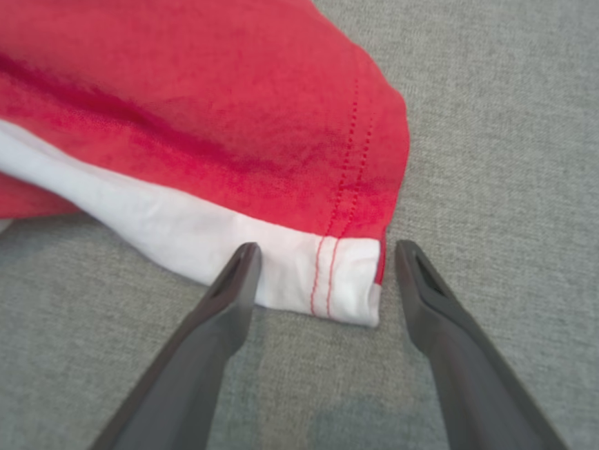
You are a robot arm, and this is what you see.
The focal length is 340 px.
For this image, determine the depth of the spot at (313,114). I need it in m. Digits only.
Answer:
0.10
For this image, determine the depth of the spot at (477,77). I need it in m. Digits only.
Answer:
0.13
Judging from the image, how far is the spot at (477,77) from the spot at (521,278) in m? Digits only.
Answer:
0.08
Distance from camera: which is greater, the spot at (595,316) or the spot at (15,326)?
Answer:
spot at (15,326)
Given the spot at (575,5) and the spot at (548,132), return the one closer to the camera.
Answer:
spot at (548,132)
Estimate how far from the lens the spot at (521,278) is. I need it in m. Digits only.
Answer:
0.10
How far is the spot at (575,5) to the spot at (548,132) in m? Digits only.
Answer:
0.08
